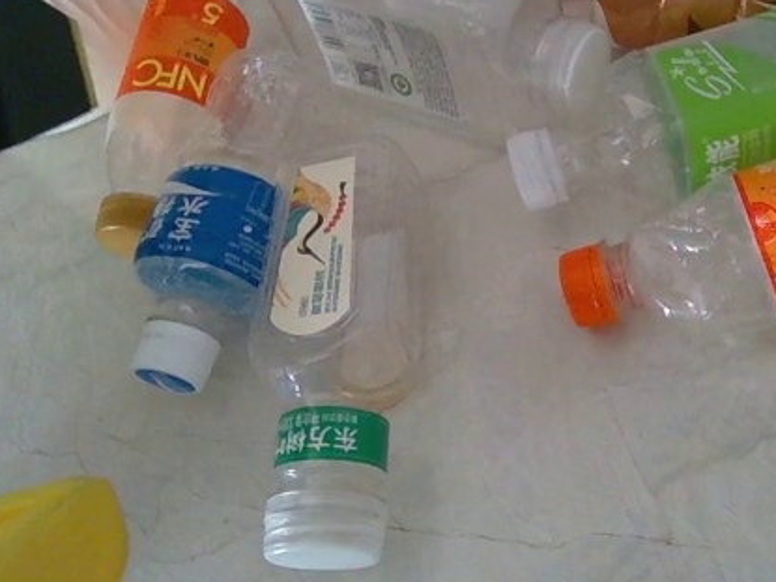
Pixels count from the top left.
**Question:** What does the white-labelled bottle at [337, 326] measure lengthwise? A rough figure will do. Spell it out.
**Answer:** sixteen centimetres

